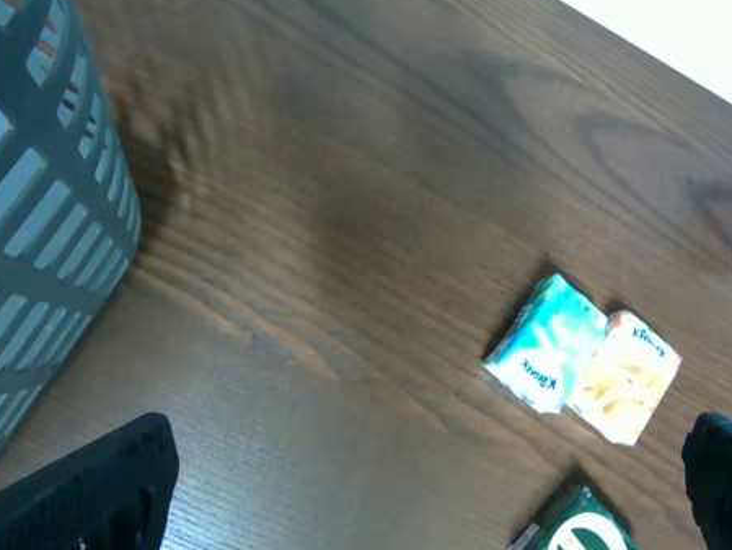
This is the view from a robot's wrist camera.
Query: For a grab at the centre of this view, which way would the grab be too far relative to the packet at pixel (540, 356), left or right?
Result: left
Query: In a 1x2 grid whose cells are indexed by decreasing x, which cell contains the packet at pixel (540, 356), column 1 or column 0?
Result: column 0
